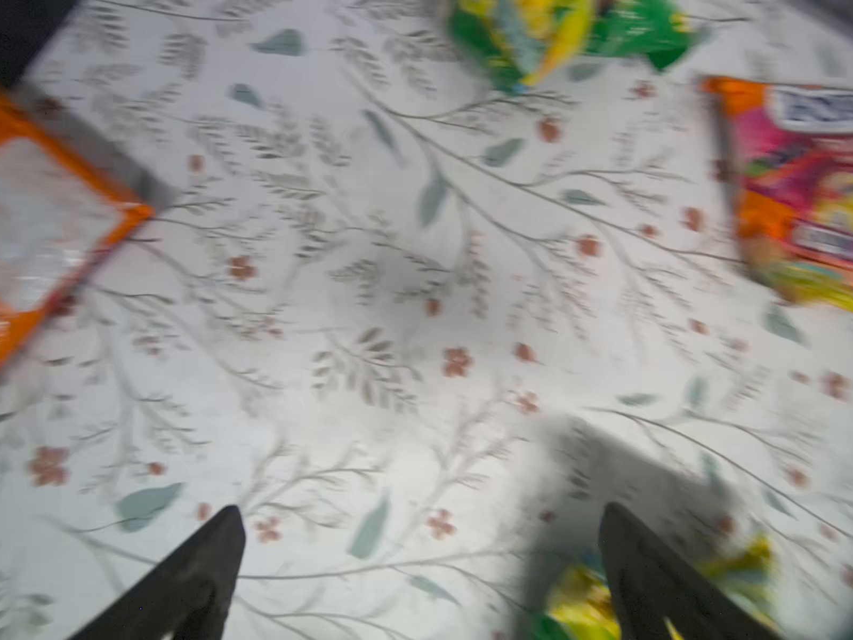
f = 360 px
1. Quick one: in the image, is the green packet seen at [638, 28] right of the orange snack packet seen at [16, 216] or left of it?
right
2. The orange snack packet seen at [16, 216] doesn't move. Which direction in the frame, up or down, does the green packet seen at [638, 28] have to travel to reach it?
down
